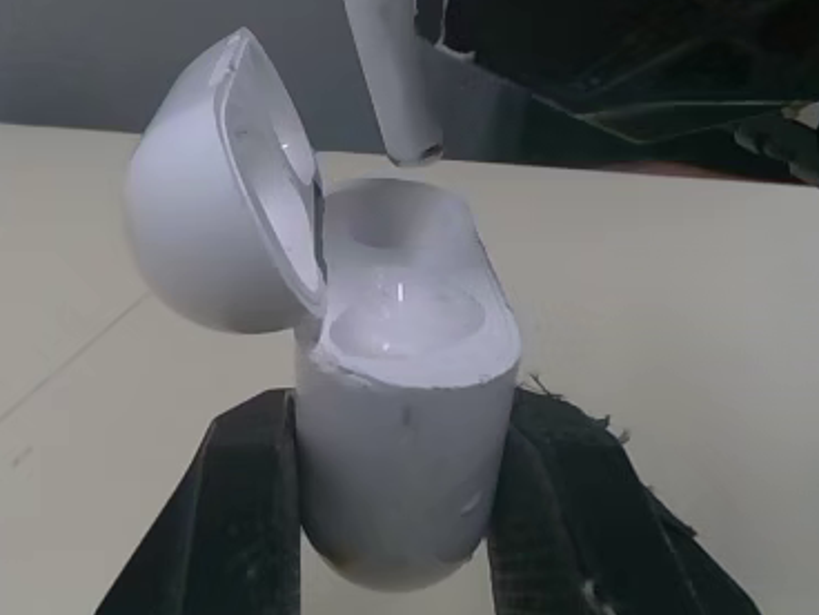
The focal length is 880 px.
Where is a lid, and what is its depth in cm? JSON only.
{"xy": [221, 188], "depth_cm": 6.7}
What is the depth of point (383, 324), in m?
0.08
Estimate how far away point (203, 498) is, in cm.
7.1
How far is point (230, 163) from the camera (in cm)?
6.7
